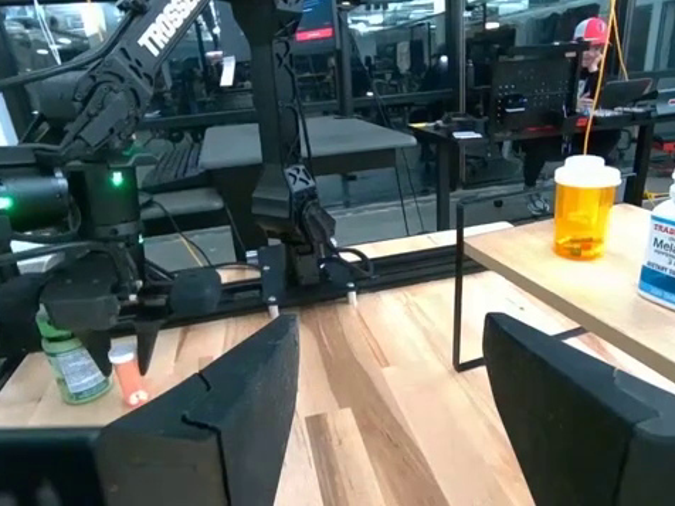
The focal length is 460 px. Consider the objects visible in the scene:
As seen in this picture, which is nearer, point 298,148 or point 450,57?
point 298,148

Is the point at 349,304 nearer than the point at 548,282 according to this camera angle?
No

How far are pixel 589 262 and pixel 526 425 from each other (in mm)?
298

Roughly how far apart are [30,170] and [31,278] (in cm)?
10.8

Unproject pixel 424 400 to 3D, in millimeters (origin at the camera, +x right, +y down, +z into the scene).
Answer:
(82, 137, 424)

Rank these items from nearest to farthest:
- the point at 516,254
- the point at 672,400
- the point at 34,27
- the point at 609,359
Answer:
1. the point at 672,400
2. the point at 516,254
3. the point at 609,359
4. the point at 34,27

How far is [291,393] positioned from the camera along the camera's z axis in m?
0.095

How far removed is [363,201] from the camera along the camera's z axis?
3433mm

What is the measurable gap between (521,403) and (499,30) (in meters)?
3.884

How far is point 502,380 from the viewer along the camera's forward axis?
92mm

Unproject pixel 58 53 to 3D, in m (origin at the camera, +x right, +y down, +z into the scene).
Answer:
(-1.955, -1.406, 3.274)

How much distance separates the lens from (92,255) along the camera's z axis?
380mm

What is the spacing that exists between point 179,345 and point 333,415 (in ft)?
0.761

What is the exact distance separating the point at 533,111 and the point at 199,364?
2090 millimetres

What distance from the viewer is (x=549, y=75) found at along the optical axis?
6.887 feet

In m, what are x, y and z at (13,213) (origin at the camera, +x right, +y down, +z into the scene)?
(-0.230, -0.028, 0.333)

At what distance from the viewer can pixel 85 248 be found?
366 millimetres

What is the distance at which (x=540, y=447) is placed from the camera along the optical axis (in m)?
0.079

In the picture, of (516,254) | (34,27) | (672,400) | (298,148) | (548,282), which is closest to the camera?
(672,400)

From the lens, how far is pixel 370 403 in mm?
427

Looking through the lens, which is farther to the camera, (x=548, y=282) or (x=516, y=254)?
(x=516, y=254)

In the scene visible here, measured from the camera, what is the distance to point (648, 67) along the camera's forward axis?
11.402 feet

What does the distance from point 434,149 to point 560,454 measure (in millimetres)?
2617
